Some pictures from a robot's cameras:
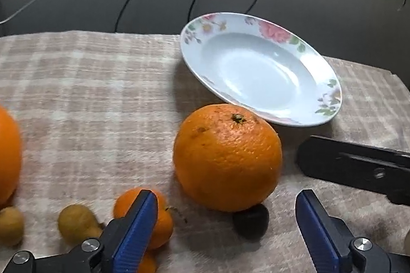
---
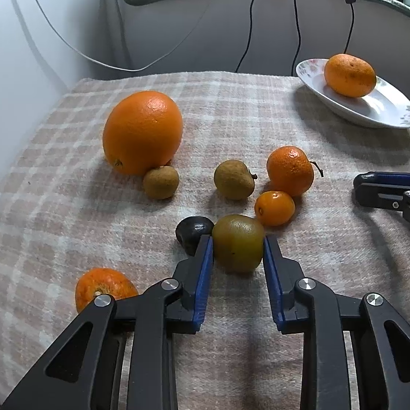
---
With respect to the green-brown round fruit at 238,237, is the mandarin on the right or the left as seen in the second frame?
left
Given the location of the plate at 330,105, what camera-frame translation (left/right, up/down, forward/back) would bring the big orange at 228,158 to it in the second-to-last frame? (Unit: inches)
right: 4.0, then up: 1.5, then forward: 3.9
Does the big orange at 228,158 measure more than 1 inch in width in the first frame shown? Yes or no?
Yes
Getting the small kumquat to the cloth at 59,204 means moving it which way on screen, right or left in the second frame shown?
left
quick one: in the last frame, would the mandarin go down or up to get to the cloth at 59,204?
up
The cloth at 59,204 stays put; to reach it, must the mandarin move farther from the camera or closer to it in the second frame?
farther
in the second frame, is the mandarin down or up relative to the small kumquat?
down
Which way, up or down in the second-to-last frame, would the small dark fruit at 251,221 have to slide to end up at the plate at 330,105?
up
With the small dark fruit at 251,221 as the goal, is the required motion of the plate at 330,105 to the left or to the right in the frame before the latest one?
left
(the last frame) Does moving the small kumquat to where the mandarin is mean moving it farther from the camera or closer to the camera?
closer
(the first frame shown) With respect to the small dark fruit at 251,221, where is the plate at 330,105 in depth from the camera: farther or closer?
farther
